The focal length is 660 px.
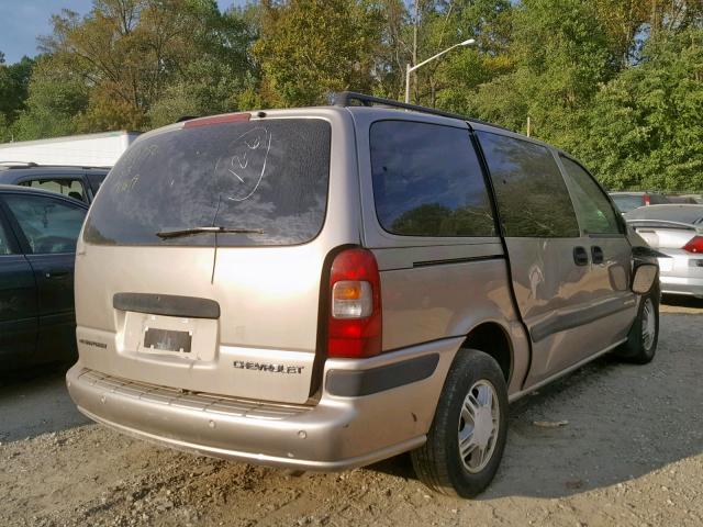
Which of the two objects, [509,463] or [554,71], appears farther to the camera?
[554,71]

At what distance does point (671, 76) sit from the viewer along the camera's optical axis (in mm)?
29141

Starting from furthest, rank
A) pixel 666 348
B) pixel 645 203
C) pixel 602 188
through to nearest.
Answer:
pixel 645 203 > pixel 666 348 > pixel 602 188

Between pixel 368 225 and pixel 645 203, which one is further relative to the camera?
pixel 645 203

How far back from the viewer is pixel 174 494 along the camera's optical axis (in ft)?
10.5

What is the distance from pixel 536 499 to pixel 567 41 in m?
32.9

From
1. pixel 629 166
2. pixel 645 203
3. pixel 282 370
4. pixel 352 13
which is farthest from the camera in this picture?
pixel 352 13

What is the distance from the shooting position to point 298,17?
36688 mm

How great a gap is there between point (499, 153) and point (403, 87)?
4678 centimetres

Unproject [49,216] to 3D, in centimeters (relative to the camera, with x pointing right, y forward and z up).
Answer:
(-234, 513, 36)

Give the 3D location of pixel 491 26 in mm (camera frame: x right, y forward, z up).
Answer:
(11035, 51969, 18652)

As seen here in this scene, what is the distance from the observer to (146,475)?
11.2 ft

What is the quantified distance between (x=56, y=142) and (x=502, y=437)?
16440 mm

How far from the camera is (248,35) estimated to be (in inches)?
2203

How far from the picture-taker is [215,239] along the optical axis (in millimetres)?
2793

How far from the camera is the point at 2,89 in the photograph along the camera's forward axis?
6316cm

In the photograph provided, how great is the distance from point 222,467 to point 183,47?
52.1 metres

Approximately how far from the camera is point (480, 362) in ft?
10.3

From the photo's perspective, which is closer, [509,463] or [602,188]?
[509,463]

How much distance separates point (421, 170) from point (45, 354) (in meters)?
3.18

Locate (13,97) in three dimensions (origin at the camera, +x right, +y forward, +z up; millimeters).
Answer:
(-33704, 65812, 16606)

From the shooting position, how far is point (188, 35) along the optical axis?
51.1m

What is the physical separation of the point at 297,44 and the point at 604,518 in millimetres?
36796
